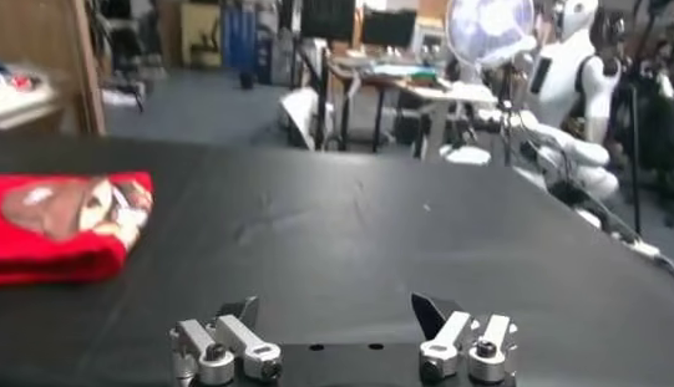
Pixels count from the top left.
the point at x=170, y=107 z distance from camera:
179.0 inches.
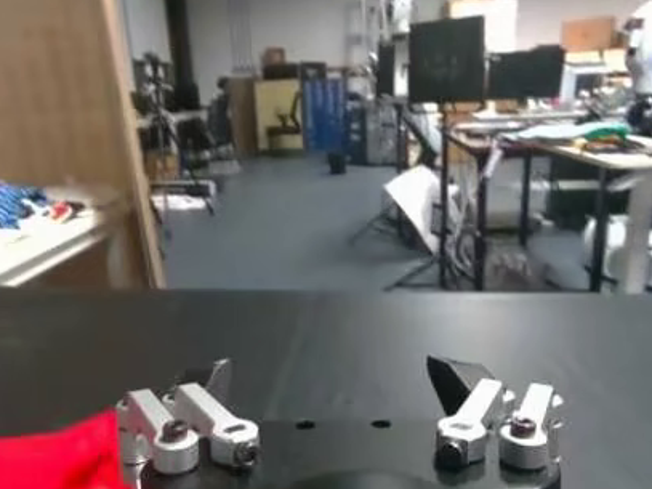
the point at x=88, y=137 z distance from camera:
57.9 inches.
